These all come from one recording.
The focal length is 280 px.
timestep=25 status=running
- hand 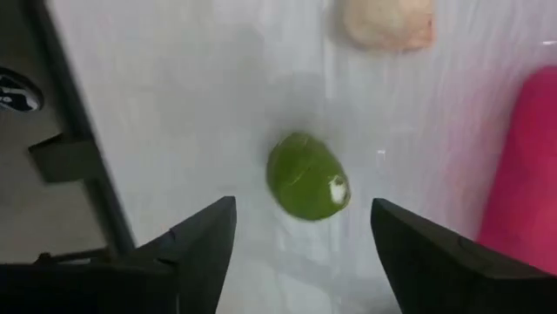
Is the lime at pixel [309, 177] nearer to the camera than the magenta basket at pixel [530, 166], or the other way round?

lime

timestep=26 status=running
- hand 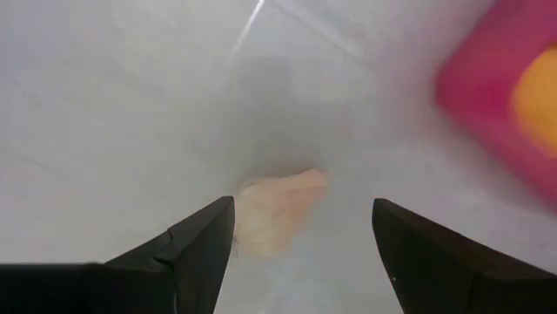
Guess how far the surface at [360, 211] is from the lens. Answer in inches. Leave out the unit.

7.5

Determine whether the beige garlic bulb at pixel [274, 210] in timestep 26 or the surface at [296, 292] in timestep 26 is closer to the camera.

beige garlic bulb at pixel [274, 210] in timestep 26

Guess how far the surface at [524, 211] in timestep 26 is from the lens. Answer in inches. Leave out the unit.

7.7

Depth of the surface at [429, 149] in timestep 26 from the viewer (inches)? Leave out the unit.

7.1

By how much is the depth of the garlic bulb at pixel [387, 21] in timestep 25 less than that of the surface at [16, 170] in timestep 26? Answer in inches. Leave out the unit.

1.6

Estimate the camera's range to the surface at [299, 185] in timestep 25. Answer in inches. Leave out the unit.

5.9

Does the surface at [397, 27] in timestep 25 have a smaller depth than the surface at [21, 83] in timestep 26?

yes

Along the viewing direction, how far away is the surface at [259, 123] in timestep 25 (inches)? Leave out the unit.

7.0

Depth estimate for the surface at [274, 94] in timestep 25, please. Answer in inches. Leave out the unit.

6.8

